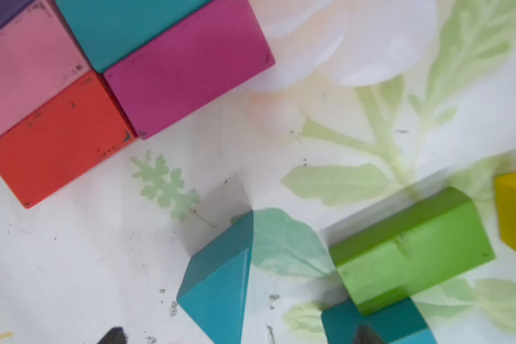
From the camera, how far is the teal triangle at <221, 289>?
[A] 7.1 cm [B] 22.4 cm [C] 12.6 cm
=> C
What's the span of the green block at <413, 251> along its longest direction?
[A] 4.0 cm [B] 6.0 cm [C] 9.2 cm
=> B
